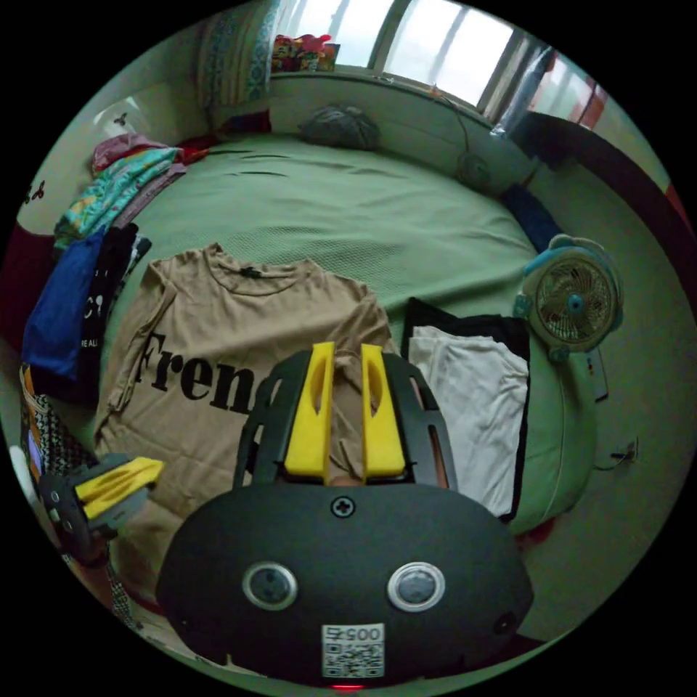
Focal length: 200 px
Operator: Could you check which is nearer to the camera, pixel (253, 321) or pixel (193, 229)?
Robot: Pixel (253, 321)
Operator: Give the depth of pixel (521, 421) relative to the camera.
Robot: About 30.5 cm
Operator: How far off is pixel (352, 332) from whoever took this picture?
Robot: About 31.1 cm
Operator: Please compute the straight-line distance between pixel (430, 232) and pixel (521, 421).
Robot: About 53.3 cm
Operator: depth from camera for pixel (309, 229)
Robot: About 41.1 cm
